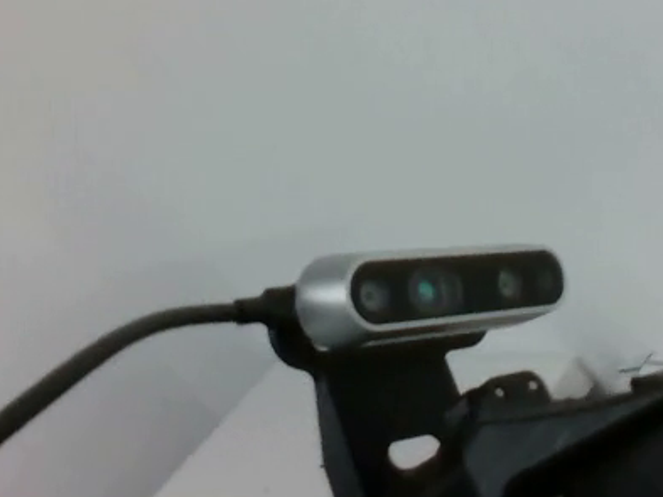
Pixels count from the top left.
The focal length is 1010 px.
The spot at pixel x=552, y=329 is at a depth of 31.0 in.
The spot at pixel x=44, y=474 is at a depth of 43.7 in.
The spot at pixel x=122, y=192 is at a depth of 37.5 in.
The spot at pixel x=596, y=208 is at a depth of 25.4 in.
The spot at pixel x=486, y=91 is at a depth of 24.7 in.
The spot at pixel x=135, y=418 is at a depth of 42.3 in.
